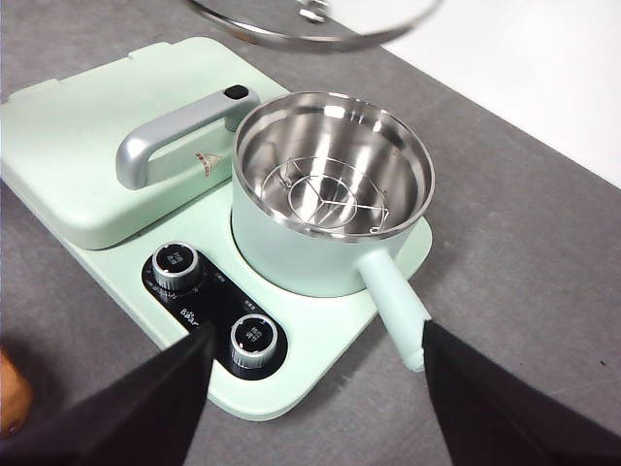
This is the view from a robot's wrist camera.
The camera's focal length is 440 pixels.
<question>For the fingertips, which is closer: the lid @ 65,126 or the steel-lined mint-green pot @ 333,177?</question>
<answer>the steel-lined mint-green pot</answer>
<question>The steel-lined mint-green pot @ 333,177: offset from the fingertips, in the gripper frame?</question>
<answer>13 mm to the right; 25 mm down; 281 mm forward</answer>
